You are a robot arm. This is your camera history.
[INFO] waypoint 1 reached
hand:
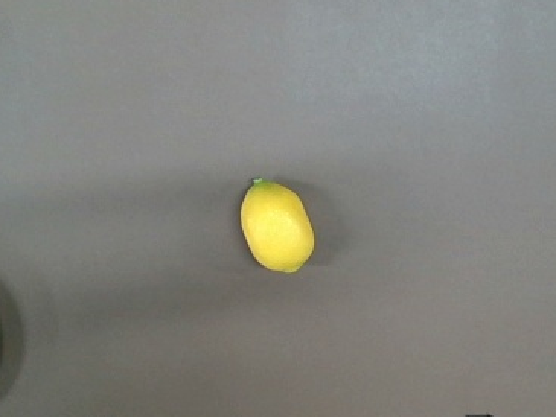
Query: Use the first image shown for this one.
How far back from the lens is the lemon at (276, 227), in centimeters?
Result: The depth is 52.5 cm.
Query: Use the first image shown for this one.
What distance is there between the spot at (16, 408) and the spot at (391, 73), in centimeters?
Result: I get 52.0 cm.
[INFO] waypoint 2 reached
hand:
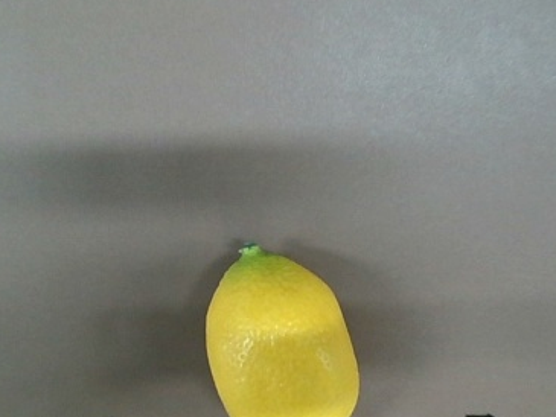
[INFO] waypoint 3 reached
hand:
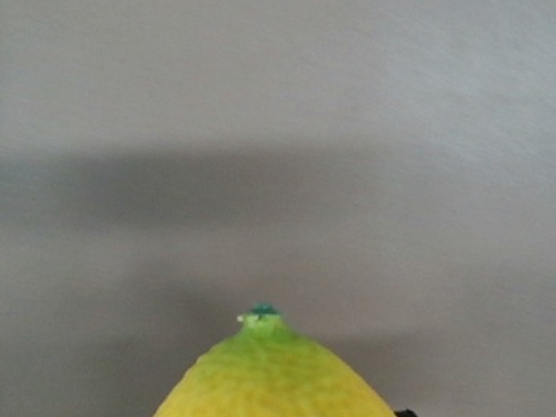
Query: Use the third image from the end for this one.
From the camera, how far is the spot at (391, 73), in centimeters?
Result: The camera is 55.0 cm from the spot at (391, 73).
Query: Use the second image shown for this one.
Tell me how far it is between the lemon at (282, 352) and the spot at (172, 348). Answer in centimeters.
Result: Roughly 8.4 cm.
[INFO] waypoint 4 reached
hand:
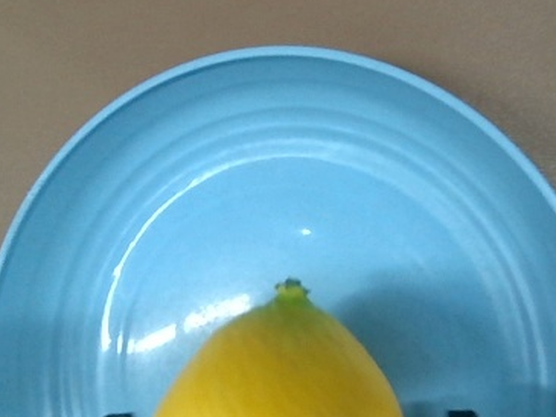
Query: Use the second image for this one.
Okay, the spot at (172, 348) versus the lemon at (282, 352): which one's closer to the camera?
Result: That's the lemon at (282, 352).
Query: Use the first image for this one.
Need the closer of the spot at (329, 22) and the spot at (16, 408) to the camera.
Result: The spot at (329, 22) is closest.
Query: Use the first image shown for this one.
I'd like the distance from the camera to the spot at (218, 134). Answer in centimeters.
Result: Around 57.4 cm.
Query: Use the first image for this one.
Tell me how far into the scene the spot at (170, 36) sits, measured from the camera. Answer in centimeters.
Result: I'd estimate 56.2 cm.
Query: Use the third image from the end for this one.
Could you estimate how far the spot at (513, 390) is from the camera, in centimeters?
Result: 28.3 cm, roughly.
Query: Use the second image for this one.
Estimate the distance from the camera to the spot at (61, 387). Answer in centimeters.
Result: Around 30.2 cm.
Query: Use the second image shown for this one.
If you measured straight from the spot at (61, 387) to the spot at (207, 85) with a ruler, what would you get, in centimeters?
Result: Looks like 16.6 cm.
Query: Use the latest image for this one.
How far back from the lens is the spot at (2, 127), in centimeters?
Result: Roughly 24.8 cm.
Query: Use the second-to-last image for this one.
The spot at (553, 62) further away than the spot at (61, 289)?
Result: No
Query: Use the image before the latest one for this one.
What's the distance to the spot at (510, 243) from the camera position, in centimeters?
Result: Around 21.8 cm.
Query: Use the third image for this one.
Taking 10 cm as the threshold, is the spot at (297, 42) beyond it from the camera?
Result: Yes
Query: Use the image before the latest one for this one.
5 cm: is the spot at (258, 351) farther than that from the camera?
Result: Yes
